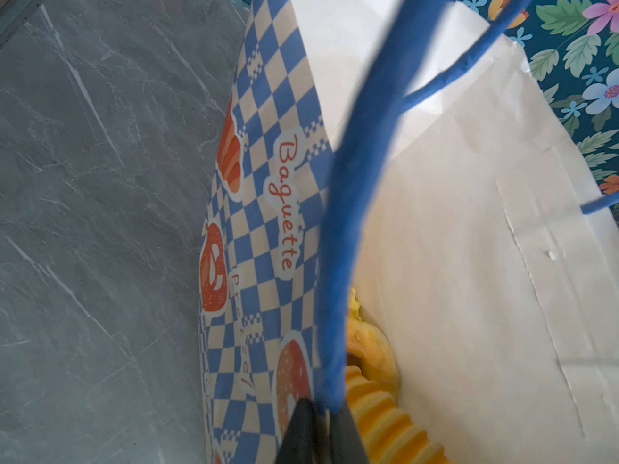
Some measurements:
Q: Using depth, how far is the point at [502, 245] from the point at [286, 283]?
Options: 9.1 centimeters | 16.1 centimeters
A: 16.1 centimeters
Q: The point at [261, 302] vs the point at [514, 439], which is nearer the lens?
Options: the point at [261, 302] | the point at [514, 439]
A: the point at [261, 302]
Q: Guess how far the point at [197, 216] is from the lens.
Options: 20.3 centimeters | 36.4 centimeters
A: 36.4 centimeters
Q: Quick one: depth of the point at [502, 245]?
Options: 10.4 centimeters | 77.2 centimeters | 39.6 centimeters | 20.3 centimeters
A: 20.3 centimeters
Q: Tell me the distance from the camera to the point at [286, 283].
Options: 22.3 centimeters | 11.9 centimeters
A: 11.9 centimeters
